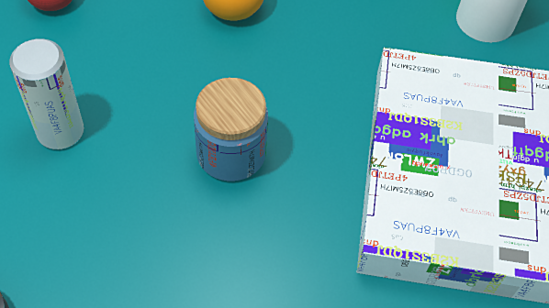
Looking at this photo, what's the depth of the point at <512, 177> in centimeters? No need to be exact. Say it as you would aloud.
eighty-two centimetres
How far off is the mug at <493, 1> from whoever took this picture in centimeters? No need to be exact. Say it as you would aloud.
ninety-three centimetres
please estimate depth for the jar at <230, 128>
Report lengths in centimeters. No need to be exact. Say it as you would aloud.
seventy-nine centimetres
Is distance camera to the point at <457, 159> smaller than 30 centimetres?
no
